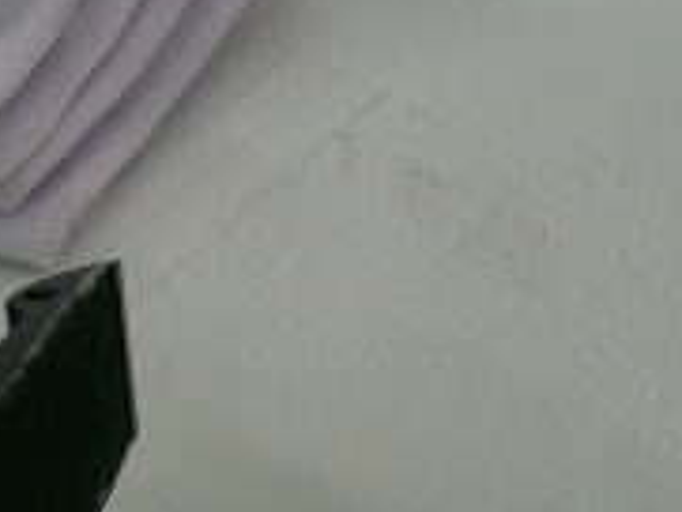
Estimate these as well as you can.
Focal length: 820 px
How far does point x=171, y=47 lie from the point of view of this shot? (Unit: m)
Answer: 0.236 m
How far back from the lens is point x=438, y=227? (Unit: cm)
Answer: 21.5 cm
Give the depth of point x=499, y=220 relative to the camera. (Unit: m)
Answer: 0.214 m
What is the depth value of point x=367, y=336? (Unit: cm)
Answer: 19.2 cm
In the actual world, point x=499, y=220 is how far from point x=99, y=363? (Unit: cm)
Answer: 14.2 cm
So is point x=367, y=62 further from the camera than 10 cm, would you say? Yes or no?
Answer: Yes
